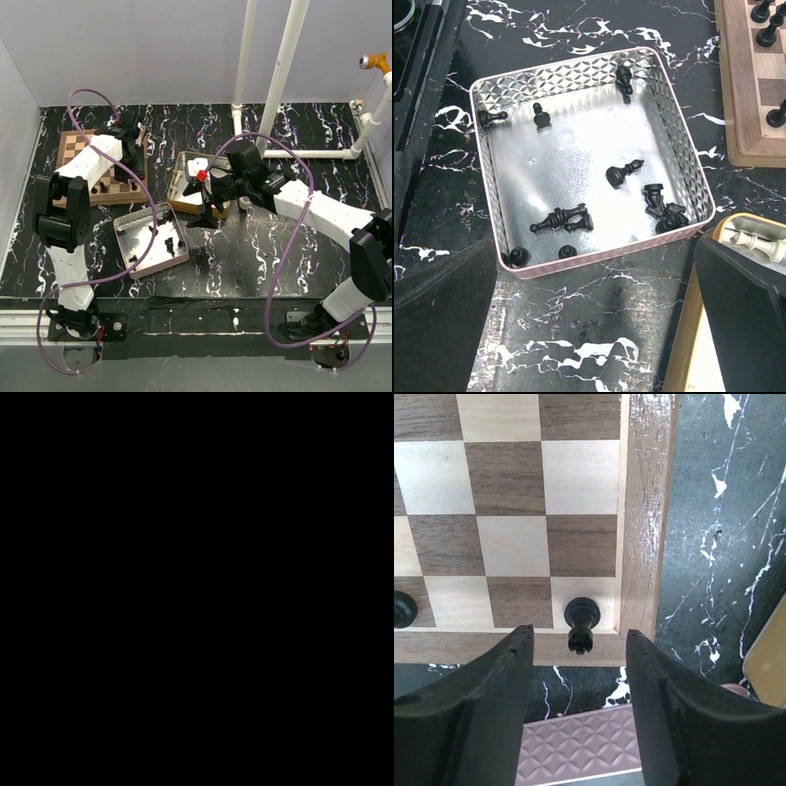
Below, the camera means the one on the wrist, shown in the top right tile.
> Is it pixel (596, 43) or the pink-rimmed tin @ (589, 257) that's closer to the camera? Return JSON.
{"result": "pink-rimmed tin @ (589, 257)"}
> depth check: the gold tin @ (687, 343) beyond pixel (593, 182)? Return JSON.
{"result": false}
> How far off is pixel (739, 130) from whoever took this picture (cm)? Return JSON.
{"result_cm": 32.2}
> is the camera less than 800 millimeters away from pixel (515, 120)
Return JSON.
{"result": true}
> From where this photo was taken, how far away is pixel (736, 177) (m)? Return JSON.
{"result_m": 0.333}
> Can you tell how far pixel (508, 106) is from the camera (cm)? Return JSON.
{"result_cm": 35.0}
